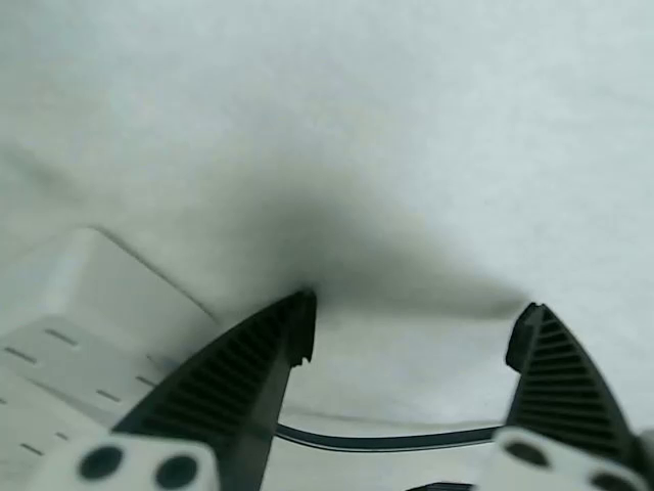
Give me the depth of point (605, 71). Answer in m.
roughly 0.084 m

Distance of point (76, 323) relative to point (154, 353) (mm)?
roughly 22 mm

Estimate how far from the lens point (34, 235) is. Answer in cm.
roughly 12.0 cm

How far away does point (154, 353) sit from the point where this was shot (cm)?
roughly 12.0 cm

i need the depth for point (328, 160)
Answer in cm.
roughly 9.9 cm

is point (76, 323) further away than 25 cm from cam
no

